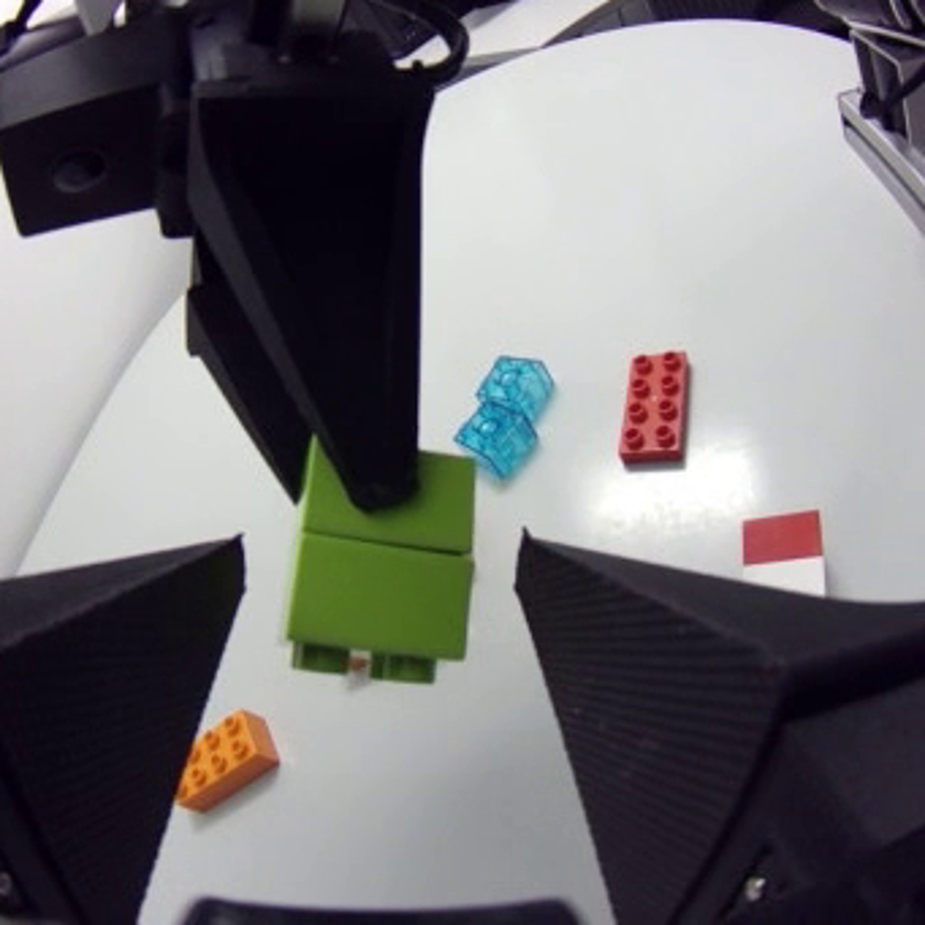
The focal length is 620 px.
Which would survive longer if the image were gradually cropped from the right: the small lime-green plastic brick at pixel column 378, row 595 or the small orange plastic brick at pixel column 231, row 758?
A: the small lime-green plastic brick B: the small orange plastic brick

B

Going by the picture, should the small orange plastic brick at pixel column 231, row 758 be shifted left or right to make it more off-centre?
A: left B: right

A

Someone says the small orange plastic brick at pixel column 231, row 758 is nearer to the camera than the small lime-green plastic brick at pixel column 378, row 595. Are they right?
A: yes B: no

B

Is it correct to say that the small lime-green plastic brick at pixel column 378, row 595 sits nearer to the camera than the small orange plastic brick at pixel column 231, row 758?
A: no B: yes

B

